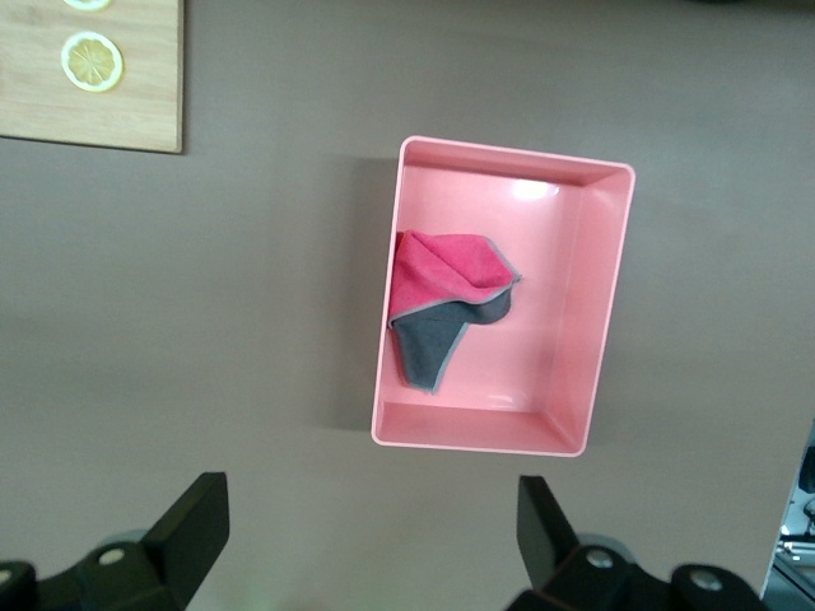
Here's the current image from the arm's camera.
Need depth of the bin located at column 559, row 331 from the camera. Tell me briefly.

Somewhere near 626mm.

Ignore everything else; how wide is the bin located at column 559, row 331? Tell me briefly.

252mm

